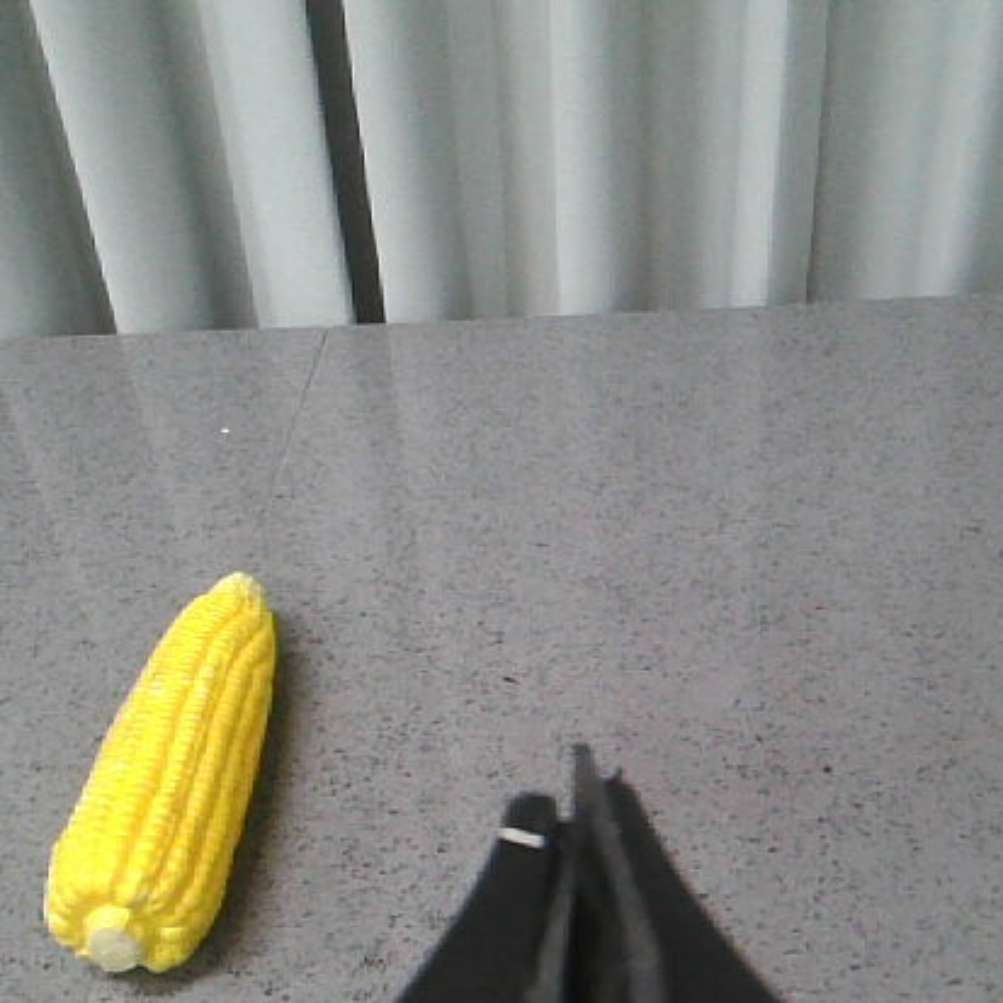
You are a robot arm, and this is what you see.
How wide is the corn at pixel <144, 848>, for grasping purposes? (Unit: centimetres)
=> 4.9 cm.
